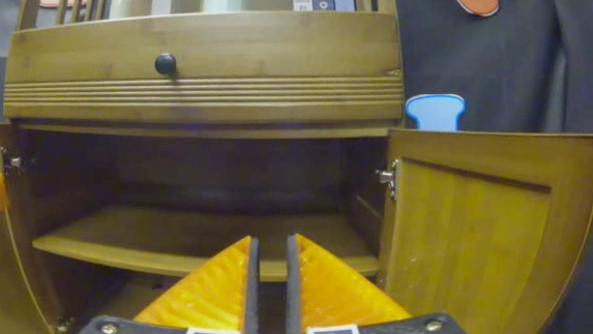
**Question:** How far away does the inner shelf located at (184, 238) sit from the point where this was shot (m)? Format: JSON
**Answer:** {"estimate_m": 0.506}

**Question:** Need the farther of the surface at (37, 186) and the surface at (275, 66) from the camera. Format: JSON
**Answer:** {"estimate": "surface at (37, 186)"}

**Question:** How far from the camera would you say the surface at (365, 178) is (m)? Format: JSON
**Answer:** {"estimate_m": 0.502}

